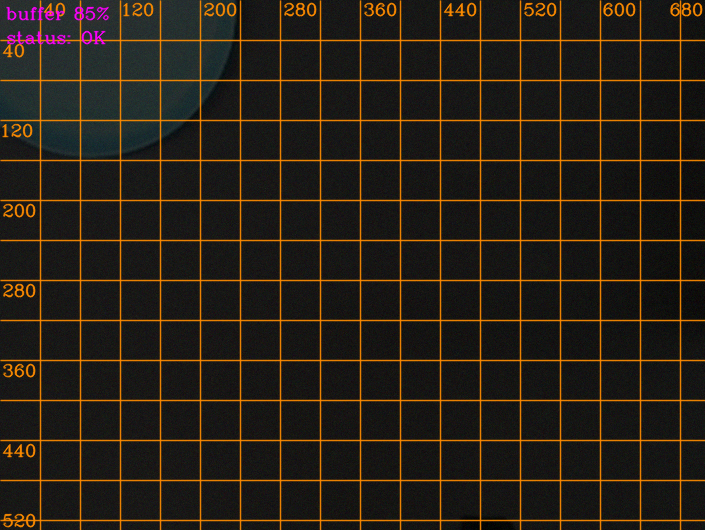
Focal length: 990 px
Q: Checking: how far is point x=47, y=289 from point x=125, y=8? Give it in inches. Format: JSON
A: {"estimate_in": 7.5}
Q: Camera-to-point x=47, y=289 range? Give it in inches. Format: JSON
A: {"estimate_in": 25.1}
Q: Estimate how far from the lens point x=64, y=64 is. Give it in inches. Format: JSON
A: {"estimate_in": 23.7}
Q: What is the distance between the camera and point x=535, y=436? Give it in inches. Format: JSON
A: {"estimate_in": 27.0}
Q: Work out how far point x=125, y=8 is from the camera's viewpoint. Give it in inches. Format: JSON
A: {"estimate_in": 23.5}
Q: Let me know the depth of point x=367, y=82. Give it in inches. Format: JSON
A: {"estimate_in": 24.7}
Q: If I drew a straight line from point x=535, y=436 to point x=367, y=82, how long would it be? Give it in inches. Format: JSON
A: {"estimate_in": 10.3}
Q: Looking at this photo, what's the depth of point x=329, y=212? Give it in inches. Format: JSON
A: {"estimate_in": 25.3}
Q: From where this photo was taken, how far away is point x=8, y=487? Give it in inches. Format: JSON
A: {"estimate_in": 26.2}
